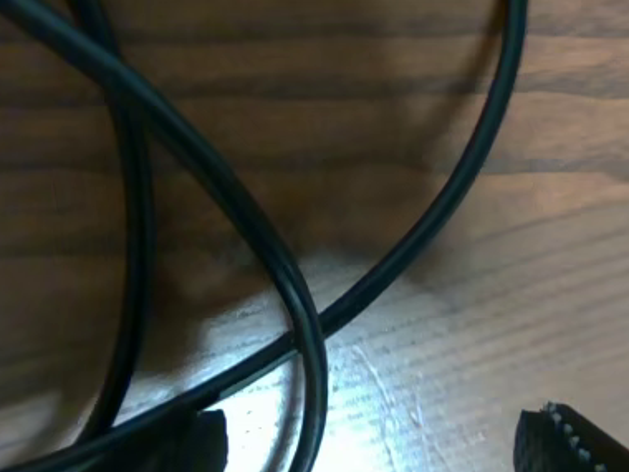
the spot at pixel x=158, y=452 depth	8.0 centimeters
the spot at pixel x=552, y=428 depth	8.7 centimeters
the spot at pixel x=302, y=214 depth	10.9 centimeters
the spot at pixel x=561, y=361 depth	13.1 centimeters
